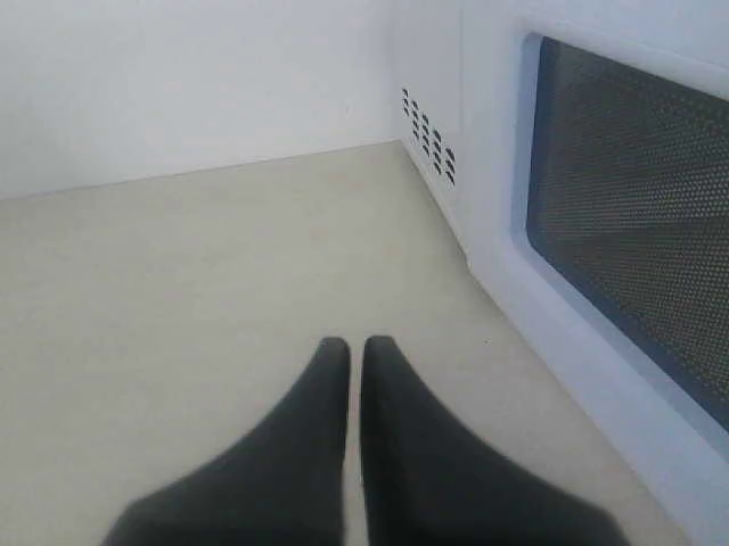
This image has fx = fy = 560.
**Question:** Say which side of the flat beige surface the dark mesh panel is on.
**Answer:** The right side

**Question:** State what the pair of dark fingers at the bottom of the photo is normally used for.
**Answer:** They are normally used to grip and hold objects.

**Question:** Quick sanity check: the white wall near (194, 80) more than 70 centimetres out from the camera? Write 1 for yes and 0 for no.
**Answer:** 0

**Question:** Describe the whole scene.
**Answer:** A flat, empty beige surface fills most of the view, with a plain white wall behind it. On the right is a white panel with a dark mesh window, and a group of small dark holes is near the back corner. Two dark, blurry gripper fingers reach in from the bottom edge.

